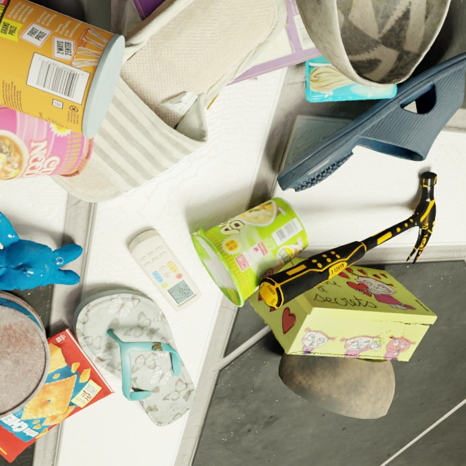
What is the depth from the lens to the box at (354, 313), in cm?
81.1
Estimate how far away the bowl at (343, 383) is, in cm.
85.6
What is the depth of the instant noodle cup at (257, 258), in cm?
70.5
